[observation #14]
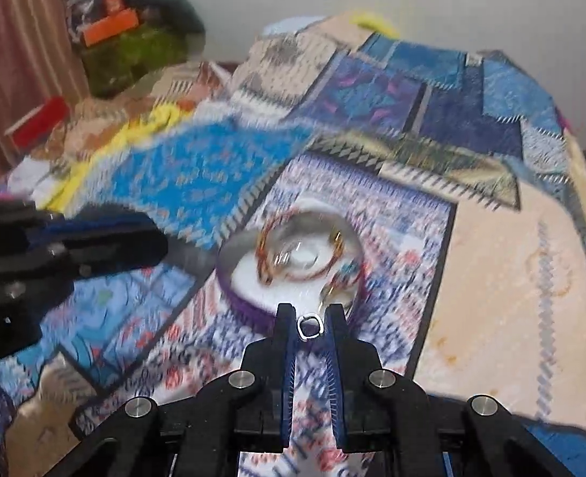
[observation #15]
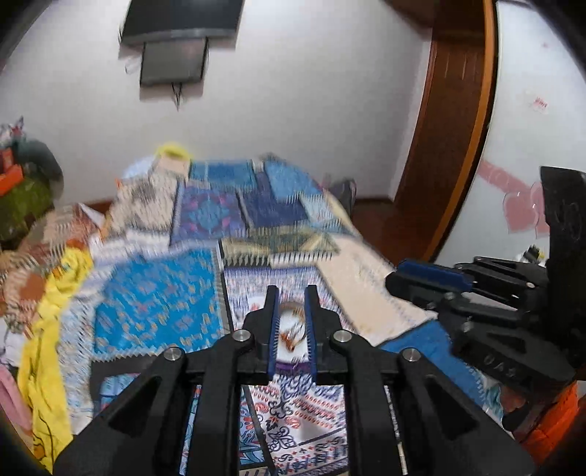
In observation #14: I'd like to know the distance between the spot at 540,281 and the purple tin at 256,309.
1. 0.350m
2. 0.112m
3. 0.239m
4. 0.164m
3. 0.239m
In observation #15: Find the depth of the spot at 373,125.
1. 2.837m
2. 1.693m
2. 1.693m
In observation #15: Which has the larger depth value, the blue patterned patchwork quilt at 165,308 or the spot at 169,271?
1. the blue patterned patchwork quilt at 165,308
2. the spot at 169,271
2. the spot at 169,271
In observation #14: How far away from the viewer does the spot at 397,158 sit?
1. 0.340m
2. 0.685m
1. 0.340m
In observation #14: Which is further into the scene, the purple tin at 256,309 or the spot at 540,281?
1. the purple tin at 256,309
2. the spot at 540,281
2. the spot at 540,281
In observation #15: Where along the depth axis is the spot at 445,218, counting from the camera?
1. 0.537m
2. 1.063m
2. 1.063m
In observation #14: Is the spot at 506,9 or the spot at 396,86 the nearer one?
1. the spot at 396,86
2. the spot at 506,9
1. the spot at 396,86
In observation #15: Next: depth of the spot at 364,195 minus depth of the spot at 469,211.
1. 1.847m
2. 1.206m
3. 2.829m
2. 1.206m
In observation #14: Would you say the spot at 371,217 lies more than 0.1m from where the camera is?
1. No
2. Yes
2. Yes
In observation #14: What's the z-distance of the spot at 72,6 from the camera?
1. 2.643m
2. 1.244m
2. 1.244m
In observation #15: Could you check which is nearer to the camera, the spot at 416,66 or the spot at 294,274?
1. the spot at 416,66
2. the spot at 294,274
2. the spot at 294,274
